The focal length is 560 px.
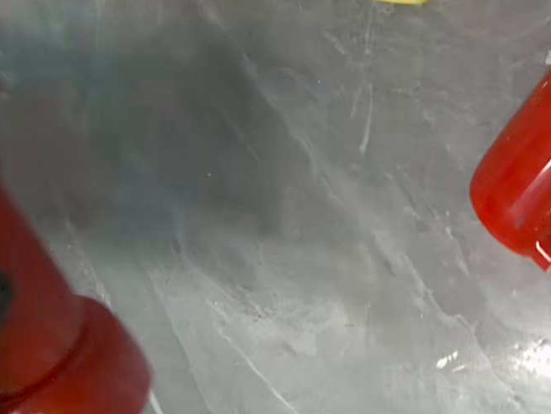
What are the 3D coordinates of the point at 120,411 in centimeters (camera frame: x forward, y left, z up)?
(20.2, 4.2, -5.8)

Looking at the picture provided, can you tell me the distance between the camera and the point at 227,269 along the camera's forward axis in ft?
1.05

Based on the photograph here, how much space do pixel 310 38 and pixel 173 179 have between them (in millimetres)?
130

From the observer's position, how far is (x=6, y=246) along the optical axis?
185 millimetres

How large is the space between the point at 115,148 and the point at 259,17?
155 millimetres

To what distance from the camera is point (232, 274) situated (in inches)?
12.53

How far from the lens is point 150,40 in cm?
36.1

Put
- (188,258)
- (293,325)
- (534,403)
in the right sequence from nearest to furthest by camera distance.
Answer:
(534,403)
(293,325)
(188,258)

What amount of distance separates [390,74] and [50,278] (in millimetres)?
127

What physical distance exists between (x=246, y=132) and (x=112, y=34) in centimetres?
13.7

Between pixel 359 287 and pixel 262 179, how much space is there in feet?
0.25

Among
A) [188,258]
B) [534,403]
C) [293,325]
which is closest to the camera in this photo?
[534,403]

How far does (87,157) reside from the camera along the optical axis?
0.43 meters

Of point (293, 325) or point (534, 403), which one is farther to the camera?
point (293, 325)

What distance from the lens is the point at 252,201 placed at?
300mm

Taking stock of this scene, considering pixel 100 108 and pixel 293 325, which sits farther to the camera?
pixel 100 108

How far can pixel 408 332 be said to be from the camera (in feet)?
0.74

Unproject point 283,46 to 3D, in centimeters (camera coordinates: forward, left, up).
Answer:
(27.2, -0.6, 6.9)

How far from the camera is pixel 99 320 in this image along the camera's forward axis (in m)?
0.21

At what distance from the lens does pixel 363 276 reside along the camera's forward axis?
24.3 centimetres

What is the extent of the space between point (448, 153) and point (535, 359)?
77 mm

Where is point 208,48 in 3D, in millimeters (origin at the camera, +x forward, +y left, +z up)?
(317, 29, 76)

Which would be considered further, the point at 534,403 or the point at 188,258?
the point at 188,258
